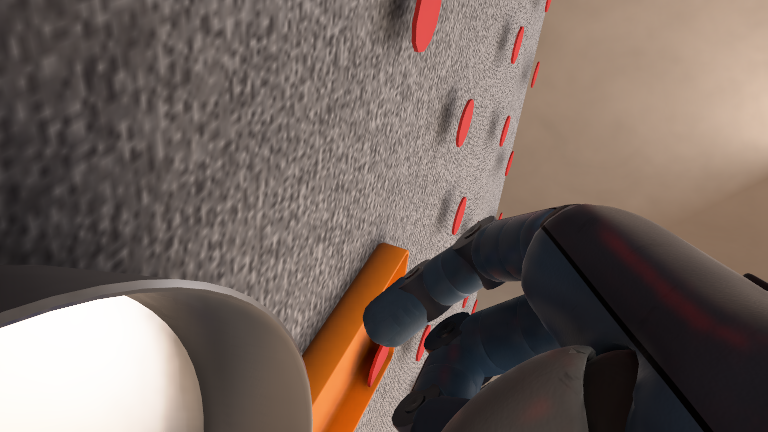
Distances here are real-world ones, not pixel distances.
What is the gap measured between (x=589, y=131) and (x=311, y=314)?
7.946 feet

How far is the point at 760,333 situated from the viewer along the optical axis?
0.07 m

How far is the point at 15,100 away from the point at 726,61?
8.542 ft

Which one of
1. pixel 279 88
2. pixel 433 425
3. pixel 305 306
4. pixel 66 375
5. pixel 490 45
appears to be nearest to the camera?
pixel 433 425

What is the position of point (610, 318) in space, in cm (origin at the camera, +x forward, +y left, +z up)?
(8.5, -3.0, -1.4)

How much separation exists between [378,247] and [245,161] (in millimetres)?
275

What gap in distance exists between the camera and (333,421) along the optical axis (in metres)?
0.57

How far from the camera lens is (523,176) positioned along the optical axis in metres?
2.88

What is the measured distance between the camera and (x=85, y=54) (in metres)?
0.19

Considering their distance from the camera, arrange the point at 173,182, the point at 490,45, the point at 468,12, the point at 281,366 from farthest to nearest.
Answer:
1. the point at 490,45
2. the point at 468,12
3. the point at 173,182
4. the point at 281,366

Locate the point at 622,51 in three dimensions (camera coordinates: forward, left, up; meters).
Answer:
(2.455, -0.904, 0.623)

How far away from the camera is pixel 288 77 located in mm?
312

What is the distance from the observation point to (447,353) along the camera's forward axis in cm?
14.5

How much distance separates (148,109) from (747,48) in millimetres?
2547

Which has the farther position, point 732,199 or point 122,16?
point 732,199

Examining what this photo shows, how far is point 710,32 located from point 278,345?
2.52 metres

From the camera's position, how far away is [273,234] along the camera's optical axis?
34.9 cm

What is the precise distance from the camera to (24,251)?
0.610 feet

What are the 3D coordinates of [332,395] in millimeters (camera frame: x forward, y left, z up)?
(562, 45, -156)

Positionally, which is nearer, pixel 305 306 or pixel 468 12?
pixel 305 306

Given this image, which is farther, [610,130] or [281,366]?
[610,130]

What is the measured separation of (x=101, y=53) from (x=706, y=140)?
2.69 metres

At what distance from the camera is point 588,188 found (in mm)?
2795
